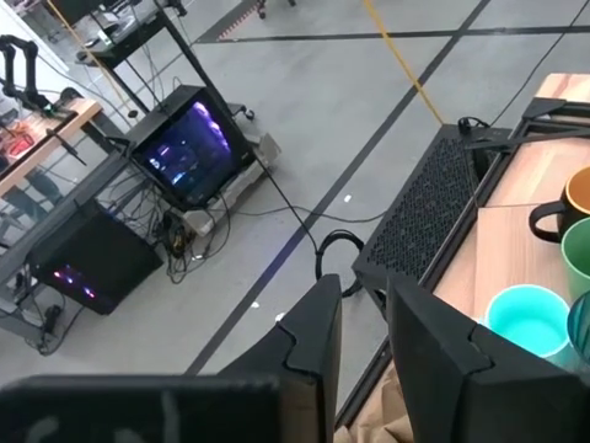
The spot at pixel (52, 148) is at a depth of 2.21 meters.
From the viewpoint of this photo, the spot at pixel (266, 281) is 2.06 meters away.
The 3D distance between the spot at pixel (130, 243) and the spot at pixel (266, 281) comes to 0.92 meters.
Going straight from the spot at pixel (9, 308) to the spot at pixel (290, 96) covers 2.43 meters.
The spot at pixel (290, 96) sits 3.31 meters from the camera.
